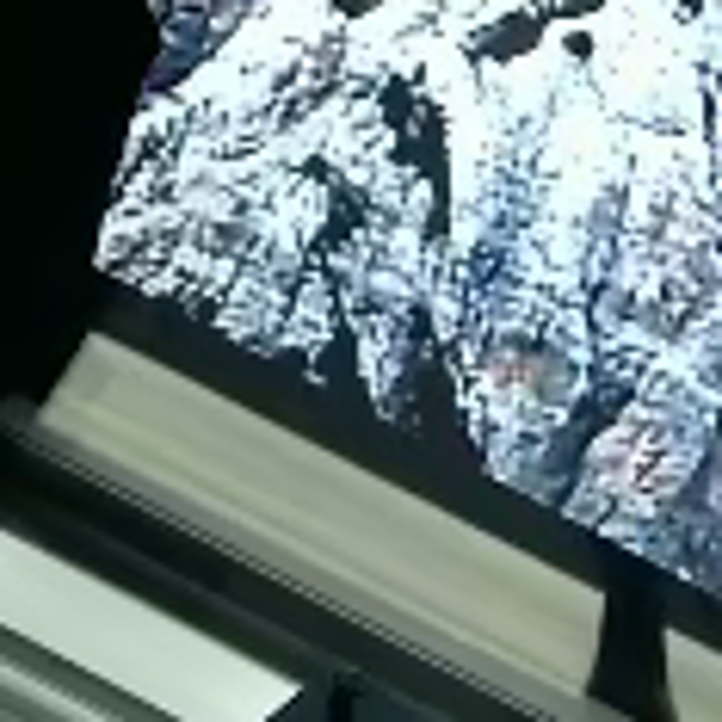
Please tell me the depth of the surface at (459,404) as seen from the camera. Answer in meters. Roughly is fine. 0.35 meters
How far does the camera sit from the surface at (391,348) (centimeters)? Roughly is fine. 35 centimeters
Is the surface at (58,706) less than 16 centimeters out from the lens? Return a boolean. false
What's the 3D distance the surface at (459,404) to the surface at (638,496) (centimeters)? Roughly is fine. 5 centimeters
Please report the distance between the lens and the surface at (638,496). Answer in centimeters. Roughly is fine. 34 centimeters
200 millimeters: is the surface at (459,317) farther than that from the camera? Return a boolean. true
